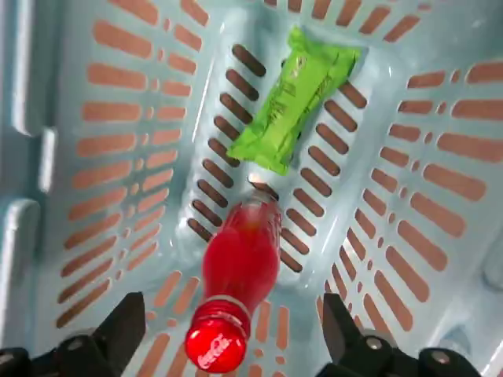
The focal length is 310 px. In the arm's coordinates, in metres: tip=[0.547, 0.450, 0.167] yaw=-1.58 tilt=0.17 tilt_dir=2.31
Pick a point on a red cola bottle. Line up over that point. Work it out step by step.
Red cola bottle: pixel (235, 275)
Where the gripper would land: (235, 296)
Error right in the picture ≈ -0.004 m
Error up in the picture ≈ 0.002 m
Picture right, in the arm's axes = (cos(yaw), sin(yaw)) = (cos(-1.58), sin(-1.58)) = (-0.009, -1.000)
Picture up, in the arm's axes = (-sin(yaw), cos(yaw)) = (1.000, -0.009)
Move = error right · picture right + error up · picture up = -0.004 · (-0.009, -1.000) + 0.002 · (1.000, -0.009) = (0.002, 0.004) m
Target = tip + move = (0.547, 0.450) + (0.002, 0.004) = (0.549, 0.454) m
Distance to move = √(0.002² + 0.004²) = 0.004 m
Lined up before the move (within 0.02 m)? 0.004 < 0.02, so yes
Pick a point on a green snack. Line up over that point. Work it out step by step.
Green snack: pixel (292, 98)
Where the gripper would land: (235, 296)
Error right in the picture ≈ 0.027 m
Error up in the picture ≈ 0.103 m
Picture right, in the arm's axes = (cos(yaw), sin(yaw)) = (cos(-1.58), sin(-1.58)) = (-0.009, -1.000)
Picture up, in the arm's axes = (-sin(yaw), cos(yaw)) = (1.000, -0.009)
Move = error right · picture right + error up · picture up = 0.027 · (-0.009, -1.000) + 0.103 · (1.000, -0.009) = (0.103, -0.028) m
Target = tip + move = (0.547, 0.450) + (0.103, -0.028) = (0.650, 0.422) m
Distance to move = √(0.103² + (-0.028)²) = 0.107 m
Lined up before the move (within 0.02 m)? 0.107 ≥ 0.02, so no
